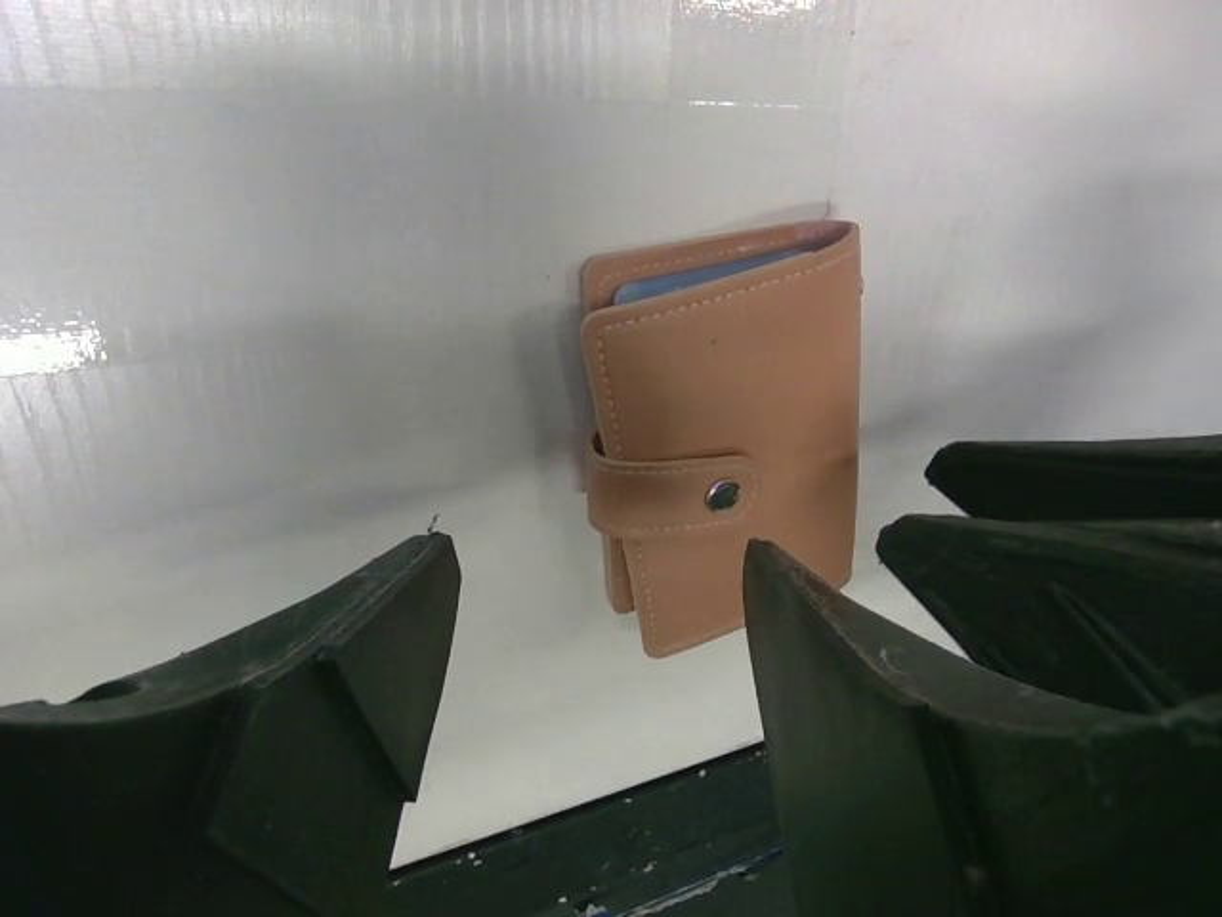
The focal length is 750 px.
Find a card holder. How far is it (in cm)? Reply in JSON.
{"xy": [722, 377], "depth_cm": 17.6}
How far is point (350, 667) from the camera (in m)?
0.092
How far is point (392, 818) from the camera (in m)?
0.111
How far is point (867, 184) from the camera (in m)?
0.192
